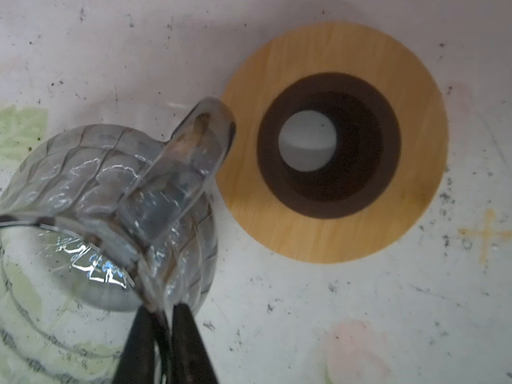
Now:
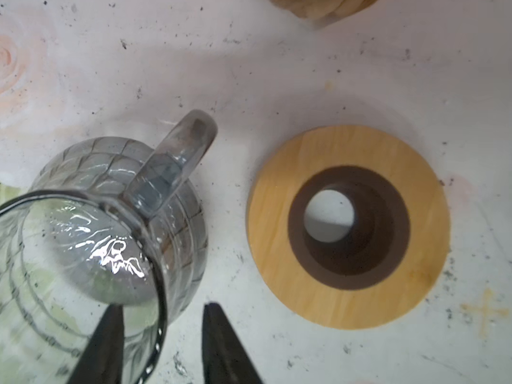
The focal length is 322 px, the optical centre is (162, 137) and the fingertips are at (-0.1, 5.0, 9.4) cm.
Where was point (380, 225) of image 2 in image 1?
[366, 141]
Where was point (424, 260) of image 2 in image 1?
[417, 178]
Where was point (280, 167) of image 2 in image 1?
[246, 83]
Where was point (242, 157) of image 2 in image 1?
[206, 81]
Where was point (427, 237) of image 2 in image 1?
[420, 151]
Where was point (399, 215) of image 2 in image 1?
[388, 128]
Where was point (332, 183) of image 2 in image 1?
[309, 96]
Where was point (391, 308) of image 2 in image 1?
[379, 235]
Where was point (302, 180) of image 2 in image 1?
[273, 96]
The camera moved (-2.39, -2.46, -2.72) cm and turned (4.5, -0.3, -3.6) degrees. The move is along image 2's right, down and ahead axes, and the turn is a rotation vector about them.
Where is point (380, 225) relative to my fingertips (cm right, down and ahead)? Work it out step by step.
Match in image 1: (366, 141)
Lens distortion: small, but non-square pixels can throw off triangulation
Depth by eye ≈ 17.6 cm
Right of the camera ≈ 11.9 cm
Down from the camera ≈ 4.5 cm
Offset = (right, down, depth) - fingertips = (11.9, 4.5, 17.6) - (-0.1, 5.0, 9.4) = (12.0, -0.5, 8.2) cm
Is that point where the fingertips would close? no
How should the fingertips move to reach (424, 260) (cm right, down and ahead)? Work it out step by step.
Match in image 1: (417, 178)
Lens distortion: small, but non-square pixels can throw off triangulation
Depth by eye ≈ 16.7 cm
Right of the camera ≈ 13.6 cm
Down from the camera ≈ 5.9 cm
Offset = (right, down, depth) - fingertips = (13.6, 5.9, 16.7) - (-0.1, 5.0, 9.4) = (13.7, 0.9, 7.3) cm
Is that point where the fingertips would close? no
